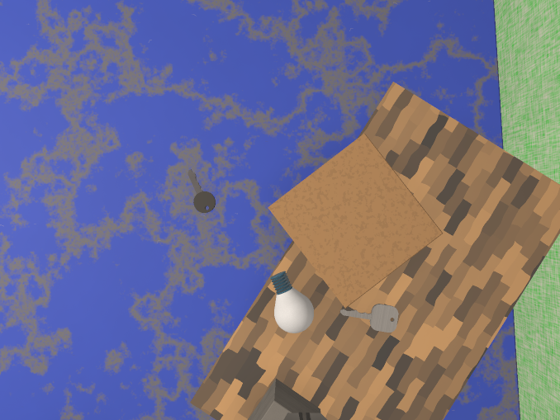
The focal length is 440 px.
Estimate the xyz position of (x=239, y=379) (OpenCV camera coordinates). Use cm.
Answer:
(-3.9, 16.6, 43.0)

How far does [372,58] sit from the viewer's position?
43.5 centimetres

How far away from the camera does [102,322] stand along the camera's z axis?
1.431ft

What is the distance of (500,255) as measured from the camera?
0.427 meters

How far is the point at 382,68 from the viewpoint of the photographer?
43.4 cm

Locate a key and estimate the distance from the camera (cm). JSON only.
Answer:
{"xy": [377, 317], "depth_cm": 42.5}

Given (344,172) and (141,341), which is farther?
(141,341)

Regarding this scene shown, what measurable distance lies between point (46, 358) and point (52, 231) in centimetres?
12.7

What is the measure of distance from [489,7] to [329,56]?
0.166 m

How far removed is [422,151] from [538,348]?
713mm

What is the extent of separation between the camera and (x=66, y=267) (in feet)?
1.435

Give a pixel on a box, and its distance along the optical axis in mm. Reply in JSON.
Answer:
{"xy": [355, 220], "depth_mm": 367}

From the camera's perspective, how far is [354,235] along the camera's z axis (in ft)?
1.205

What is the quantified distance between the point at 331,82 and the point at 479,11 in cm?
16.4

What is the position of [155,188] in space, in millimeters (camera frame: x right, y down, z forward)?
(-125, -22, 437)

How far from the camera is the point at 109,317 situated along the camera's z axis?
17.16 inches

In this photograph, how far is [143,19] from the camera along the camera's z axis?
1.442 ft

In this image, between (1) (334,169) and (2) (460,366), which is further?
(2) (460,366)

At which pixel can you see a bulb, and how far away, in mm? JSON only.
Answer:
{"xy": [291, 306], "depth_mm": 395}
